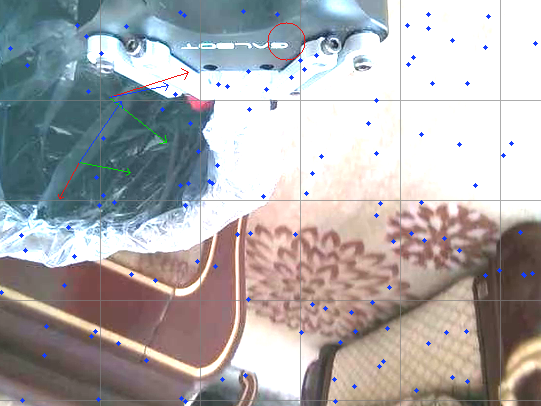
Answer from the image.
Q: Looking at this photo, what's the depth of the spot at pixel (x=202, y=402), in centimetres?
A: 193.5
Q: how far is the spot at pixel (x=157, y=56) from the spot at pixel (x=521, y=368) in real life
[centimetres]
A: 63.8
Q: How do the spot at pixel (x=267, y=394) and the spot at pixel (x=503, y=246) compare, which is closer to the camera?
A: spot at pixel (x=503, y=246)
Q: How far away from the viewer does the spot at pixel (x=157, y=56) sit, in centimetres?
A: 14.3
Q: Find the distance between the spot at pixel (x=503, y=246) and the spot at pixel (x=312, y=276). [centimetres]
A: 46.5
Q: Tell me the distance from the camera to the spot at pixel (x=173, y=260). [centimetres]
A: 60.5
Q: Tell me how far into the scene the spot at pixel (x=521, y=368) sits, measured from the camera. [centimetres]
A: 55.0
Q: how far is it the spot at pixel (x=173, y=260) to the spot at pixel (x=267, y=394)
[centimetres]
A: 162.1
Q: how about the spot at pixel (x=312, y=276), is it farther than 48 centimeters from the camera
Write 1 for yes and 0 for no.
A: 1
